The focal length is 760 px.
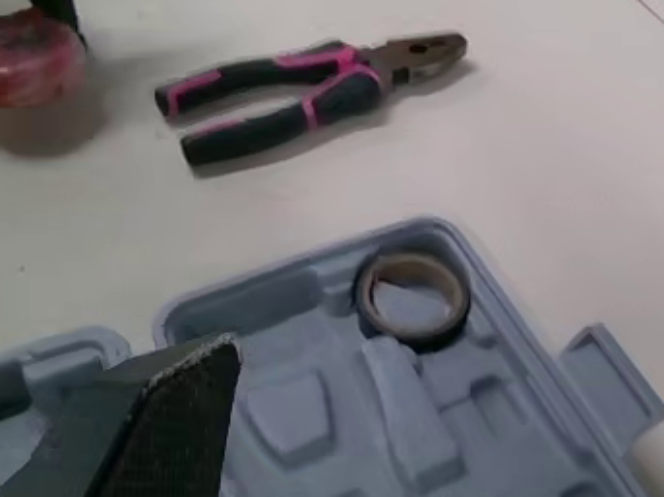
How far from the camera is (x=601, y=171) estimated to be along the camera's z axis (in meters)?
0.344

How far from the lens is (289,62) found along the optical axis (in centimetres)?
38.4

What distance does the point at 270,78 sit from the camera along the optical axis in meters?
0.386

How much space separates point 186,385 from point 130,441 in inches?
0.59

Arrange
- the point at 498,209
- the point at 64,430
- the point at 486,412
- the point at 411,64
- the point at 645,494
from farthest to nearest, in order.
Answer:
the point at 411,64 > the point at 498,209 > the point at 486,412 > the point at 645,494 > the point at 64,430

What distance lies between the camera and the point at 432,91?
0.386m

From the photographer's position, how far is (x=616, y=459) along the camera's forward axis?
22.8 cm

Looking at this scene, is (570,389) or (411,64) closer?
(570,389)

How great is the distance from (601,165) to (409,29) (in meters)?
0.138

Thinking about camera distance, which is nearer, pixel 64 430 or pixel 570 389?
pixel 64 430

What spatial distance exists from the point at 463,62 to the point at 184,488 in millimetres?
352

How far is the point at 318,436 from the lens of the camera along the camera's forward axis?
0.841ft

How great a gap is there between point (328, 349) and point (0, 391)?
11.1 cm

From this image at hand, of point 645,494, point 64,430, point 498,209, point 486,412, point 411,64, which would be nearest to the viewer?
point 64,430

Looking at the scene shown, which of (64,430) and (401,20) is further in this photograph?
(401,20)

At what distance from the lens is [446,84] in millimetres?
390

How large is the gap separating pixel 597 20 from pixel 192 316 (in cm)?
29.0

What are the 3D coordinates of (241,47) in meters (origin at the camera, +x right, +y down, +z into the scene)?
(-0.047, -0.105, 0.416)

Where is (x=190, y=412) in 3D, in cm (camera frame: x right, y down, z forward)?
(-1.6, 1.8, 8.6)

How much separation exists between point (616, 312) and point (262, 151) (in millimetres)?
176

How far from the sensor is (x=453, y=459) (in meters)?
0.241

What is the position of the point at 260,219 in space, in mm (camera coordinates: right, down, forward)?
(-30, -12, 334)

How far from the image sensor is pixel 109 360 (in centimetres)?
26.7
